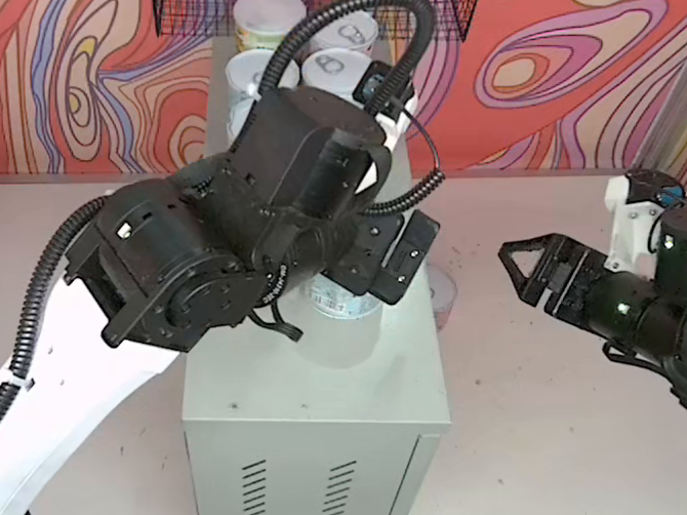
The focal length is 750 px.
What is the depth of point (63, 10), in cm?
105.4
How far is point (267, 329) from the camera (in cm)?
45.8
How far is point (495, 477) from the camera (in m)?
0.911
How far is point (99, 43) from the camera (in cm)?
109.1
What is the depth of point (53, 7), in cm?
104.8
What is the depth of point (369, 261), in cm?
51.4
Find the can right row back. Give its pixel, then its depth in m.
(443, 287), 1.025 m
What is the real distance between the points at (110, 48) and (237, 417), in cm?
69.3
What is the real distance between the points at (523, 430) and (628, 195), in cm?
41.0
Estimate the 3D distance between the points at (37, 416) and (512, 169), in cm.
107.1
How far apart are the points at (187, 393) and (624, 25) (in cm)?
87.6
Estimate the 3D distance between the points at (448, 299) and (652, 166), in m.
0.492
